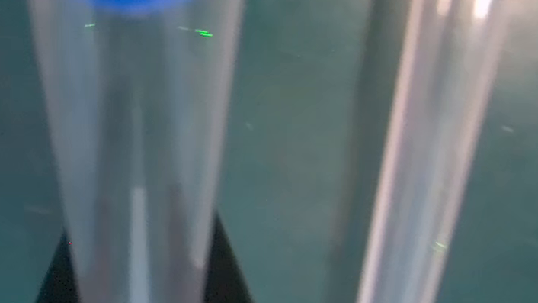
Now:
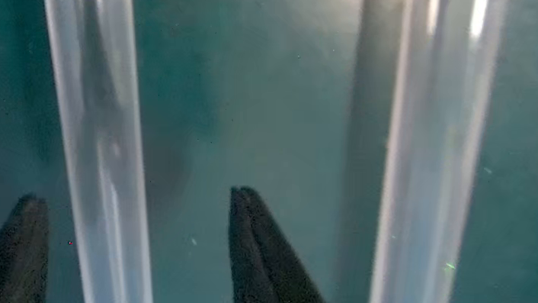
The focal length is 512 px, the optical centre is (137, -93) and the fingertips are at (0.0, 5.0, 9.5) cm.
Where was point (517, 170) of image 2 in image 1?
out of view
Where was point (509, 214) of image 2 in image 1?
[527, 179]
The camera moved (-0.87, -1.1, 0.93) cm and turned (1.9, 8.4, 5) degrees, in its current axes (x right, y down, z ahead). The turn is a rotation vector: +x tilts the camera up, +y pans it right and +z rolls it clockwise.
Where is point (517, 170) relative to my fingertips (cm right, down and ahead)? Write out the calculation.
Same point in image 1: out of view, so can't triangulate
Depth by eye ≈ 11.0 cm
Right of the camera ≈ 8.2 cm
Down from the camera ≈ 5.3 cm
From the fingertips = (right, down, depth) - fingertips = (8.2, 5.3, 11.0) - (0.0, 5.0, 9.5) = (8.2, 0.3, 1.5) cm
If I closed now, would that point be between the fingertips? no
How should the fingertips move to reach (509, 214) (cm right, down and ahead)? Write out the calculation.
Same point in image 1: (527, 179)
Lens distortion: small
With the camera's turn undone = (527, 179) rotated by (-1.9, -8.4, -5) degrees = (445, 144)
Parallax in y = 144 - 214 = -70 px
Pixels from centre = 144 - (-93) = 237 px
Depth = (focal length * move down - pixels from centre * move ahead) / parallax = (512 * (-1.1) - 237 * 0.93) / (-70) = (-563.2 - 220.41) / (-70) = -783.61 / (-70) = 11.2 cm
Right of the camera ≈ 8.2 cm
Down from the camera ≈ 6.3 cm
From the fingertips = (right, down, depth) - fingertips = (8.2, 6.3, 11.2) - (0.0, 5.0, 9.5) = (8.2, 1.3, 1.7) cm
If I closed now, would that point be between the fingertips? no
